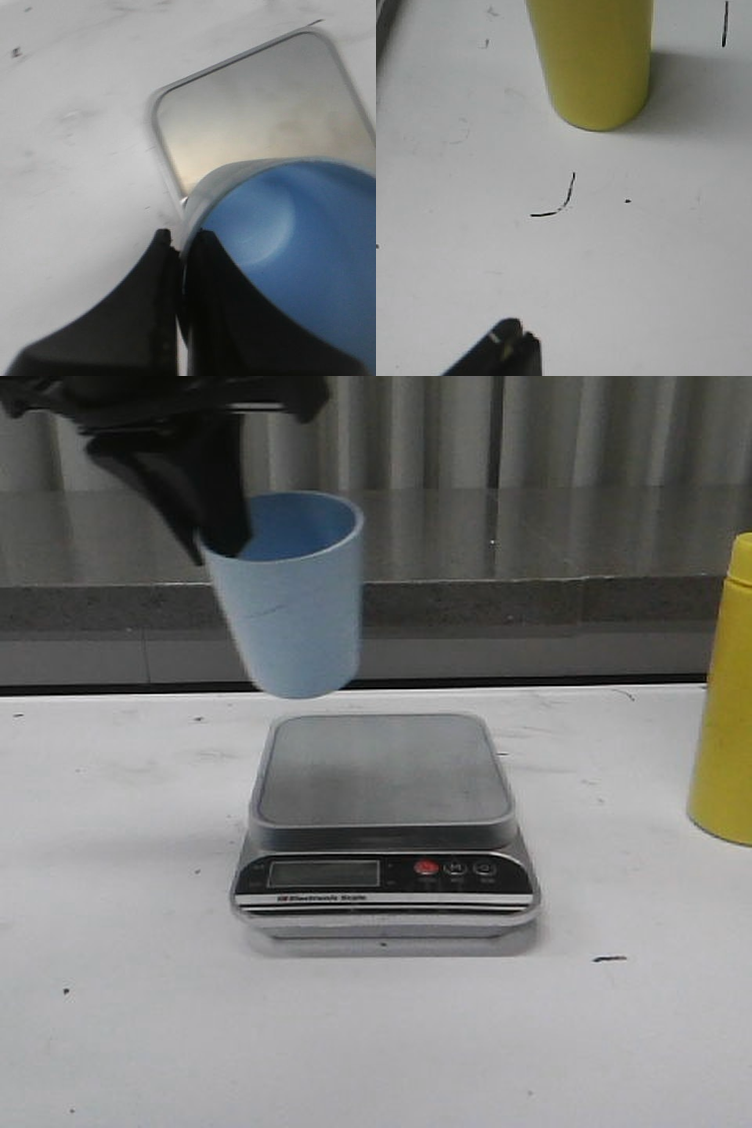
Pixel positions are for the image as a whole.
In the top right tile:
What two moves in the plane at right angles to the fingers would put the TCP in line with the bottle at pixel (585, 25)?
left by 33 millimetres and up by 55 millimetres
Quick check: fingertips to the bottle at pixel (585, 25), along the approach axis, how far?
174 millimetres
